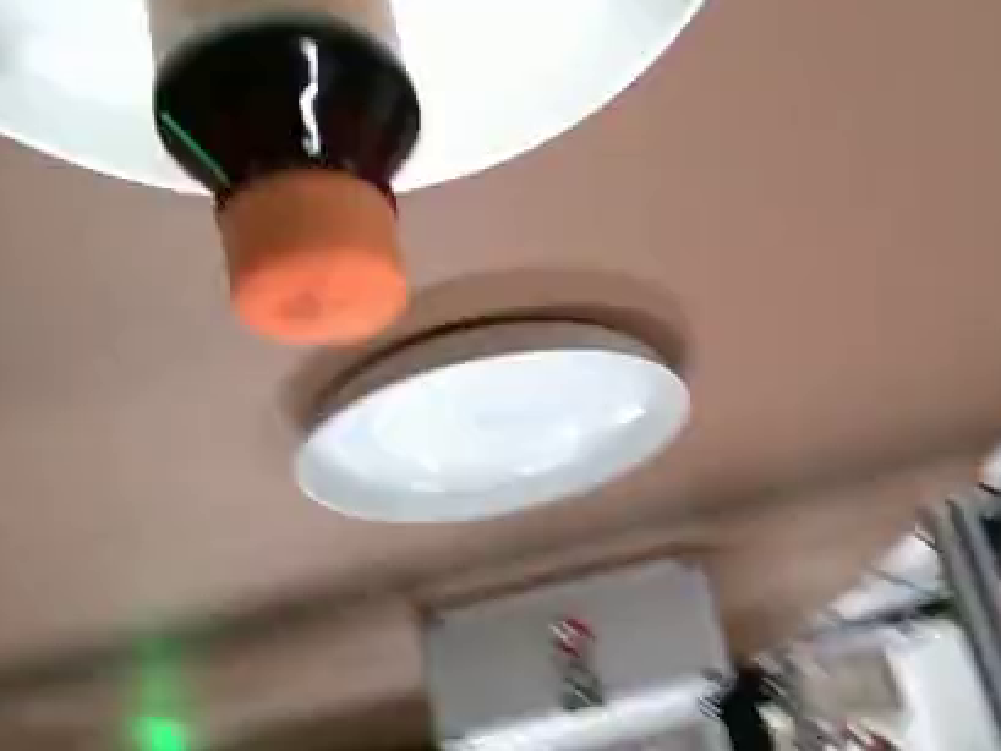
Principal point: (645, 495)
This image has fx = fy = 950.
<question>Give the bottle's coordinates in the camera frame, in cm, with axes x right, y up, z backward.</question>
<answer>(-5.2, 5.7, -13.7)</answer>
